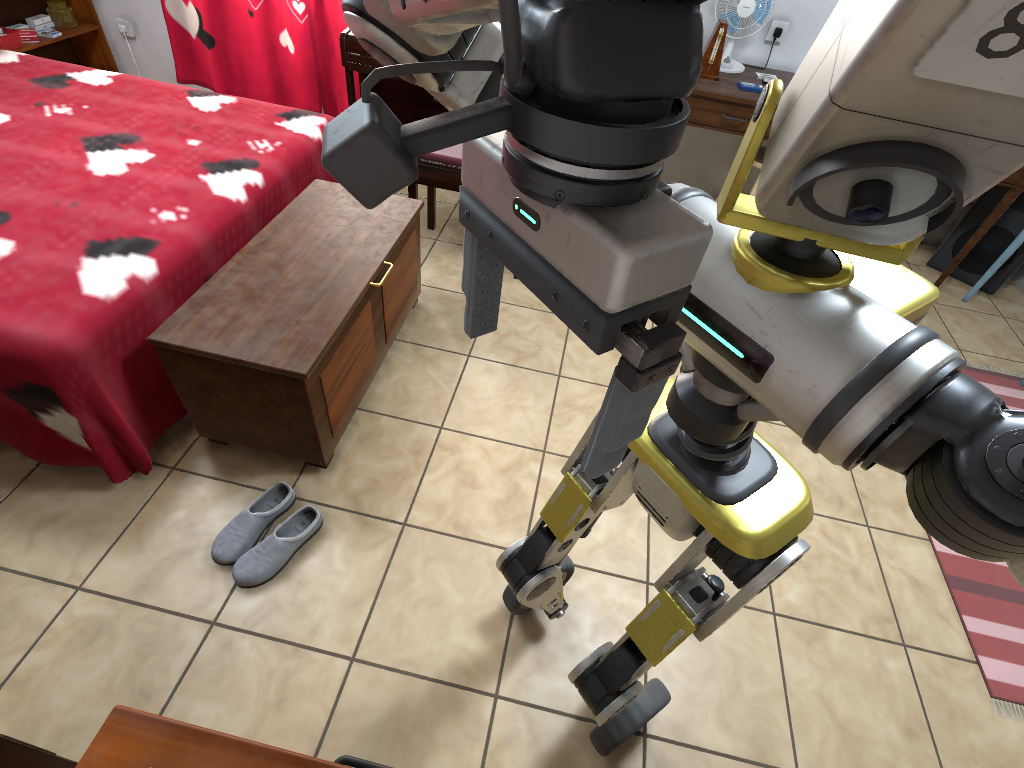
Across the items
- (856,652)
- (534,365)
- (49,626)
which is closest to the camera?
(49,626)

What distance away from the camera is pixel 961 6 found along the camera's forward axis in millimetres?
228

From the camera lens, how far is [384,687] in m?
1.29

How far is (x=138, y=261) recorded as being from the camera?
1.49m

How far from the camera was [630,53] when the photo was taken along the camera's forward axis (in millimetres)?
167

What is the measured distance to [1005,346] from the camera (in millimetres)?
2591

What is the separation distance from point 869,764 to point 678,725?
47.1 centimetres

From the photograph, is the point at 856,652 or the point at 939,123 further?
the point at 856,652

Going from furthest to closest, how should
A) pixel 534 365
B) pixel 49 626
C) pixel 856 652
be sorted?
pixel 534 365 → pixel 856 652 → pixel 49 626

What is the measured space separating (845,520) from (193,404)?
210.7 cm

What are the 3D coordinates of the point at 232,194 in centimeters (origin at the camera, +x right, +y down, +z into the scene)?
(-94.8, -64.3, 179.6)

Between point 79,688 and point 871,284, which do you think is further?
point 79,688

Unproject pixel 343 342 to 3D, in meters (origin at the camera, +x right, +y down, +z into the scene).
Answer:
(-0.496, -0.122, 1.557)

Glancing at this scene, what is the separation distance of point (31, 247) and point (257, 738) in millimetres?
1442

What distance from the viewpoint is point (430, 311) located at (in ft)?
7.50

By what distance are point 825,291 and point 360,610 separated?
1.36 metres

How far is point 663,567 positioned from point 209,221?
69.91 inches

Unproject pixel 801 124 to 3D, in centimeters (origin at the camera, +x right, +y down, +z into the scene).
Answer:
(18.1, -16.3, 33.1)

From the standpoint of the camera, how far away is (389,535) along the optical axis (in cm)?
156.1

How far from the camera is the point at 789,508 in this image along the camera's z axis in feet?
2.26

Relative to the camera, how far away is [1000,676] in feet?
4.83

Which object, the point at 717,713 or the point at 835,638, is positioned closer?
the point at 717,713

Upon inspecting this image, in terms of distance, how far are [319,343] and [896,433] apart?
131.5 cm
